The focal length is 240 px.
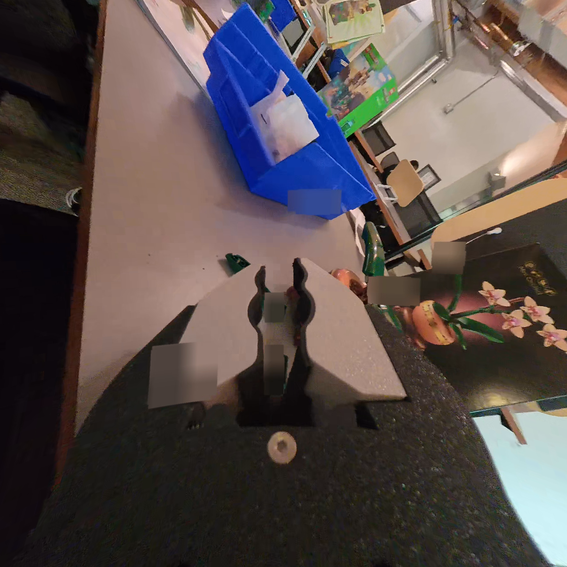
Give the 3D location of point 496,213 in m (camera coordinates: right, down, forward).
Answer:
(0.381, -0.125, 0.425)

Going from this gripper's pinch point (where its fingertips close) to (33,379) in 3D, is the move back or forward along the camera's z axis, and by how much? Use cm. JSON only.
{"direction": "forward", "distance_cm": 2.3}

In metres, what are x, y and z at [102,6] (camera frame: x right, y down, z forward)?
(-0.194, -0.296, 0.255)

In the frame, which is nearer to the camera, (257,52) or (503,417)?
(257,52)

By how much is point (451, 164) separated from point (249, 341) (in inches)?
222.45

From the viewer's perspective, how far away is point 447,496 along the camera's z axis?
0.043 meters

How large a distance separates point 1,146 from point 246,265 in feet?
3.370

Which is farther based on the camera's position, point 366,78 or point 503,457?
point 503,457

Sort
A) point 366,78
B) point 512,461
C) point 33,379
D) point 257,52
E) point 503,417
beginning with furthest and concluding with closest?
point 512,461, point 503,417, point 366,78, point 257,52, point 33,379

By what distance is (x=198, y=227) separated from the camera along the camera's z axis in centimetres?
21.7

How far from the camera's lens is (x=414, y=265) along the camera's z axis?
2018mm

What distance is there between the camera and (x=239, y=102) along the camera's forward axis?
288 millimetres

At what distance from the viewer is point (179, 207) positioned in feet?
0.690

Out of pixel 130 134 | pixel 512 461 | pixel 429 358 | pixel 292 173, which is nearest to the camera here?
pixel 130 134

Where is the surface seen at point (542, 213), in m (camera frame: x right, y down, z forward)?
(0.429, -0.117, 0.394)

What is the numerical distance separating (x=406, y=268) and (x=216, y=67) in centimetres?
356.3

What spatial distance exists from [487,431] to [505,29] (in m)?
5.555

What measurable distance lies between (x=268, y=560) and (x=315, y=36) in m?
4.390

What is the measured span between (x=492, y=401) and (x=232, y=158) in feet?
1.450

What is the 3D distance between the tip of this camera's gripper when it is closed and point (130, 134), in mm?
183

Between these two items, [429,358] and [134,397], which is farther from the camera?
[429,358]

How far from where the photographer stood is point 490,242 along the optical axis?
41.3cm

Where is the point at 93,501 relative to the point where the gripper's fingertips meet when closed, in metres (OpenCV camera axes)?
(-0.032, 0.049, -0.101)

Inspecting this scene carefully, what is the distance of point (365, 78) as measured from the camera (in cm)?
82.0

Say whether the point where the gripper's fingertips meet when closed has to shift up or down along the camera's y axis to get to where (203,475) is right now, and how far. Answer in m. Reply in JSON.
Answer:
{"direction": "down", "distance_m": 0.047}

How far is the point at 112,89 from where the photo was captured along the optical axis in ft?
0.684

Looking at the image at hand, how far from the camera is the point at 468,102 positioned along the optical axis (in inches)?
168.05
